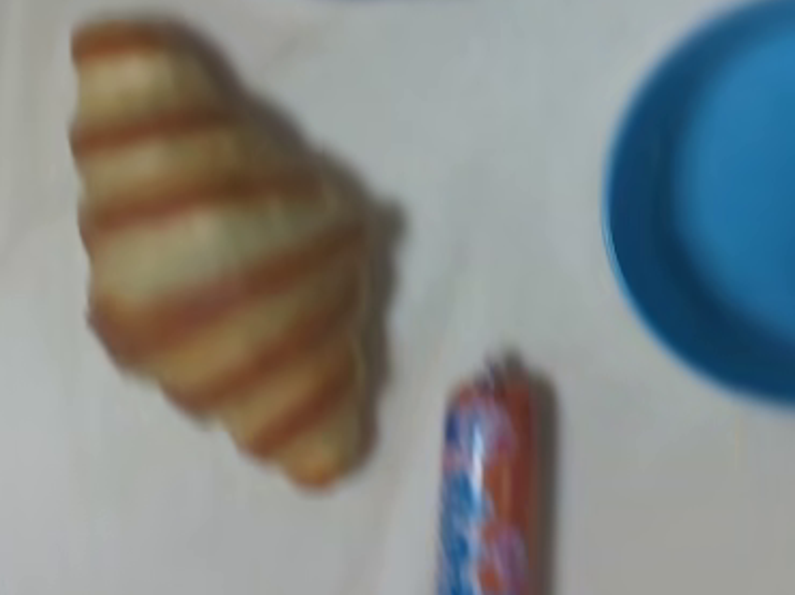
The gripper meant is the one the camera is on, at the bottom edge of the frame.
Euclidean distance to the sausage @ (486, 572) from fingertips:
25.6 centimetres
